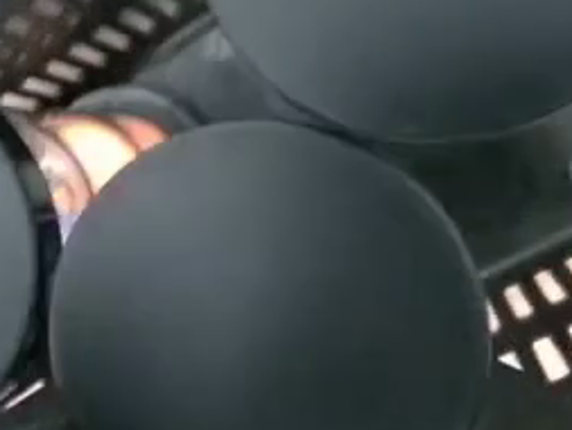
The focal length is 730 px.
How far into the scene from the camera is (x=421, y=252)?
7.6 cm

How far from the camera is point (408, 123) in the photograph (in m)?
0.069

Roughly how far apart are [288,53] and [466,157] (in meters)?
0.104

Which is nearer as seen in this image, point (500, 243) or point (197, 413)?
point (197, 413)

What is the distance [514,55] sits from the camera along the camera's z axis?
0.220ft

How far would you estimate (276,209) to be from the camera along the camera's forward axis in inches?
3.00

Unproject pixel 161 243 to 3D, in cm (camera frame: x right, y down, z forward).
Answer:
(-1.3, 0.3, 7.7)

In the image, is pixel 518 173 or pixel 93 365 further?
pixel 518 173

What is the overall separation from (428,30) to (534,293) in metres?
0.101

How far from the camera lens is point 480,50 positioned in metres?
0.067

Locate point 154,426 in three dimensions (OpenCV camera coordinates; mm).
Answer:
(-14, 23, 78)

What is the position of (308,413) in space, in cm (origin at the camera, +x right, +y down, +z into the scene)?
(0.2, 2.1, 7.8)

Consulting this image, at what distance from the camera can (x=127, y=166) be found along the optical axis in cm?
7.7

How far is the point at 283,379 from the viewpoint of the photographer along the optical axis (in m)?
0.078

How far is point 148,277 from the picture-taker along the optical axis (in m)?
0.077

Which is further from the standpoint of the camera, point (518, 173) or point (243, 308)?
point (518, 173)

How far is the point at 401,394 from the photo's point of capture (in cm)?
7.7

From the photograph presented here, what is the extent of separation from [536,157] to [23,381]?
4.70 inches

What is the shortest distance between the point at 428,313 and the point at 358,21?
3.0cm

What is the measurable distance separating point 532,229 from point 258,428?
0.106 meters

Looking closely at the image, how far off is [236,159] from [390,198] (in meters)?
0.016
